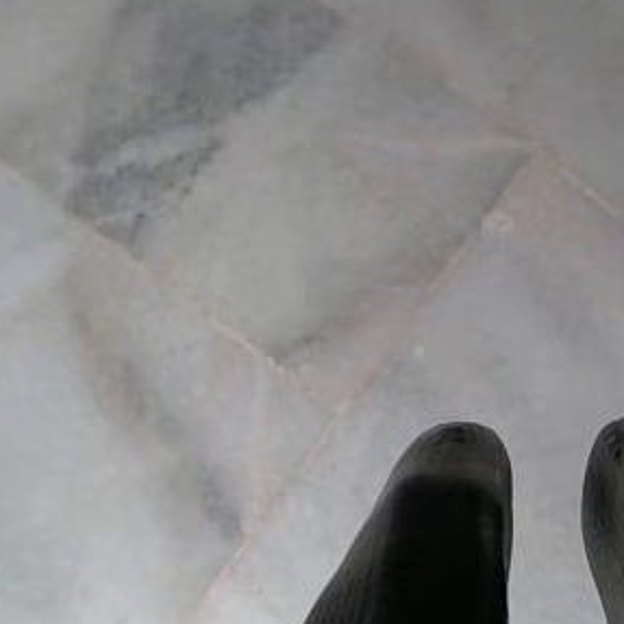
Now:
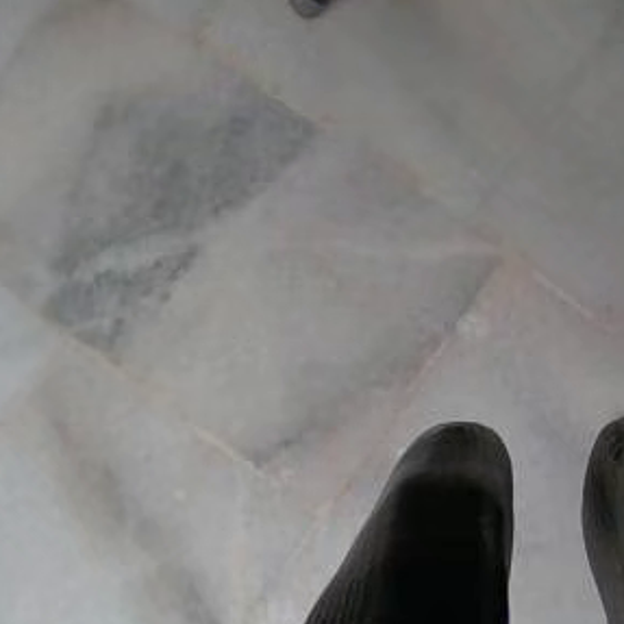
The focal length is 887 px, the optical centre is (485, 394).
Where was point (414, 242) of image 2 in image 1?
[439, 137]
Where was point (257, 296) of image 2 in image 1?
[280, 191]
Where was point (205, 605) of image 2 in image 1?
[224, 499]
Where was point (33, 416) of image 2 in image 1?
[56, 309]
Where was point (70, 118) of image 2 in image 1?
[92, 7]
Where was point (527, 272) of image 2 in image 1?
[554, 170]
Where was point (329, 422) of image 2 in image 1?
[350, 319]
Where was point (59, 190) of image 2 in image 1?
[81, 80]
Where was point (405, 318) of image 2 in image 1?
[429, 215]
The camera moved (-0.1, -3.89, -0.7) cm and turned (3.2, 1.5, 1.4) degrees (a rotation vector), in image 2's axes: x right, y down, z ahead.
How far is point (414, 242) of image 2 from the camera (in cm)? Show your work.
In image 1: (439, 137)
Lens distortion: small
With the camera's turn undone = (439, 137) rotated by (-3.2, -1.5, -1.4) degrees = (411, 191)
Disparity in y = 191 - 242 = -51 px
Pixels from centre = 191 - 394 = -203 px
Depth = (focal length × move down - pixels from centre × move ahead) / disparity = (887 × (-3.89) - (-203) × (-0.7)) / (-51) = (-3450.43 - 142.1) / (-51) = -3592.53 / (-51) = 70.4 cm
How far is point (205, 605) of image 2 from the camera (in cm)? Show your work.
In image 1: (224, 499)
Lens distortion: small
With the camera's turn undone = (224, 499) rotated by (-3.2, -1.5, -1.4) degrees = (200, 557)
Disparity in y = 557 - 605 = -48 px
Pixels from centre = 557 - 394 = 163 px
Depth = (focal length × move down - pixels from centre × move ahead) / disparity = (887 × (-3.89) - 163 × (-0.7)) / (-48) = (-3450.43 - (-114.1)) / (-48) = -3336.33 / (-48) = 69.5 cm
